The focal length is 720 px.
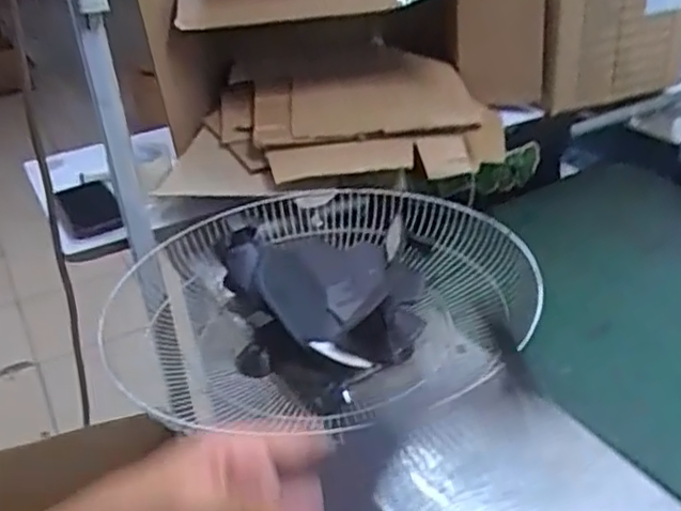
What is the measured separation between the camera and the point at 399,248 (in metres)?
0.857

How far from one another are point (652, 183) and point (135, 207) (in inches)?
31.50

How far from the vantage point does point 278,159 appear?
1080 mm

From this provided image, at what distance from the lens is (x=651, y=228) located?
3.405 feet

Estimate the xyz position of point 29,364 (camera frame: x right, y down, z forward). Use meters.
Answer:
(-0.935, 0.326, 2.166)

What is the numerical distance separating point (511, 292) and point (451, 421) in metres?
0.157

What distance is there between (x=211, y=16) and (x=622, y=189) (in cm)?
72.1

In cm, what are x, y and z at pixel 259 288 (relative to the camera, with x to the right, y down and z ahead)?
(-8.8, 3.5, 78.3)

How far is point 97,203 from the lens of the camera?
114.6 cm

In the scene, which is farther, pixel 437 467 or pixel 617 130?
pixel 617 130

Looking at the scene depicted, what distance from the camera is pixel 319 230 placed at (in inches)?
36.32

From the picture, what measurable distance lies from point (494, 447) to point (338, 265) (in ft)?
1.019

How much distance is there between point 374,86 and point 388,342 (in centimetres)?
60.2

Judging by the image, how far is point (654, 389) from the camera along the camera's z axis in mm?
753

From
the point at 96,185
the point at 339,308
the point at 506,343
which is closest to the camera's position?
the point at 506,343

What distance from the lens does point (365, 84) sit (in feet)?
3.839

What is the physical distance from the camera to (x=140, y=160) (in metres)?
1.073

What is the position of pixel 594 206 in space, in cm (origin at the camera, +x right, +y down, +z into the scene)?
(38.3, -7.3, 108.6)

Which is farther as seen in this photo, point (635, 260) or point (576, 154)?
point (576, 154)

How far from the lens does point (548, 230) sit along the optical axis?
98.3 centimetres

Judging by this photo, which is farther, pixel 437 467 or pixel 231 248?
pixel 231 248

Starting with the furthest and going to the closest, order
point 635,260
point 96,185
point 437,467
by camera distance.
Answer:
1. point 96,185
2. point 635,260
3. point 437,467

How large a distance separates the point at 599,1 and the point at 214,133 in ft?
2.077
